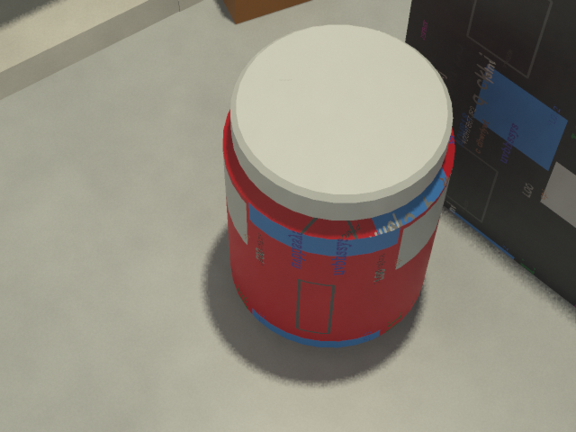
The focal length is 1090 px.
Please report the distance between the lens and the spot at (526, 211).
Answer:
about 439 millimetres
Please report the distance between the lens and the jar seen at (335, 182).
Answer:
about 355 millimetres
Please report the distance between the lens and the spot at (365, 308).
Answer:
about 415 millimetres
